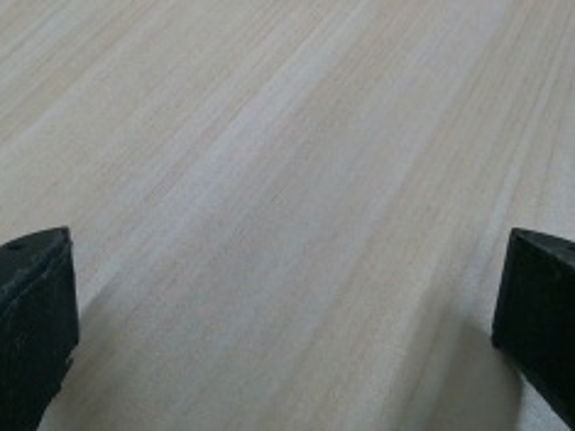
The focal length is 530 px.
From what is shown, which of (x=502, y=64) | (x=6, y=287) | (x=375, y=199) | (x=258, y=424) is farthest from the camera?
(x=502, y=64)

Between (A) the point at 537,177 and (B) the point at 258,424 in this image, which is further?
(A) the point at 537,177

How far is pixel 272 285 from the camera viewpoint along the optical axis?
110 mm

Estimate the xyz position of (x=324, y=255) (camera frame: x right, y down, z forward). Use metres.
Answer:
(0.008, 0.009, 0.114)

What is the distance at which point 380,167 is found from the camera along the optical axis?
12.6cm

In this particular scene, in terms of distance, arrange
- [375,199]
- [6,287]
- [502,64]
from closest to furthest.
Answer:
[6,287]
[375,199]
[502,64]

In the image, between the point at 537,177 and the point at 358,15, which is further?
the point at 358,15

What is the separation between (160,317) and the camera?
105 millimetres

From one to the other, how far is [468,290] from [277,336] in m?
0.041

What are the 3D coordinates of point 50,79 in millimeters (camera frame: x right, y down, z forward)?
(-60, -35, 130)

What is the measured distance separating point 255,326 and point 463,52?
0.305 feet

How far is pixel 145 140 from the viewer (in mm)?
124

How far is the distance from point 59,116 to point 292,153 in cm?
5.7

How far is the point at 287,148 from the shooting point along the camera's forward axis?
0.415 ft

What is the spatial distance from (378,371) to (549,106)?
0.082m

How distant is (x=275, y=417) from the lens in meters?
0.098

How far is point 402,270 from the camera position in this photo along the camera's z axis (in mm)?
114

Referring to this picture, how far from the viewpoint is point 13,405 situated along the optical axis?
62 mm

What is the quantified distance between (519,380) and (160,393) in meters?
0.069

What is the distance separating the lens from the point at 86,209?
0.375 feet

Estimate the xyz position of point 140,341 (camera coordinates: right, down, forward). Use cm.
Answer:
(-2.9, 2.5, 10.2)

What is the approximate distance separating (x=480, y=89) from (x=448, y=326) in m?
0.064
